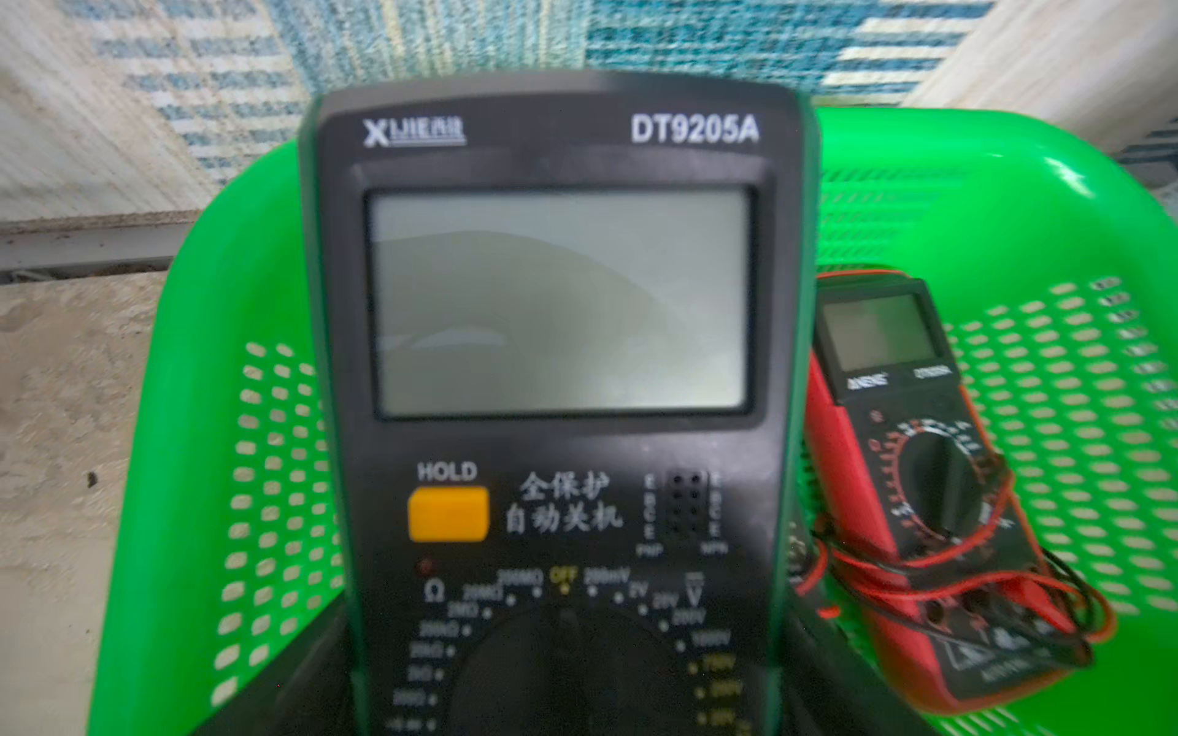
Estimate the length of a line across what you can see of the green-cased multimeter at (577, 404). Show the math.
Actual size ~ 7.6 cm
Edge pixels: (329, 404), (801, 404)
Apparent size = 801 - 329 = 472 px
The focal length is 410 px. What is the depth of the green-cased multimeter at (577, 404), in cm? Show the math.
Depth = focal length * actual size / apparent size = 410 * 7.6 / 472 = 6.6 cm
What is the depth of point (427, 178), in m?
0.063
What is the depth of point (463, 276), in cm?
6.6
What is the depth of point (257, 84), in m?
0.173
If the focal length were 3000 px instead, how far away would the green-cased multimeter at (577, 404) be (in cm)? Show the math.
Depth = focal length * actual size / apparent size = 3000 * 7.6 / 472 = 48.3 cm
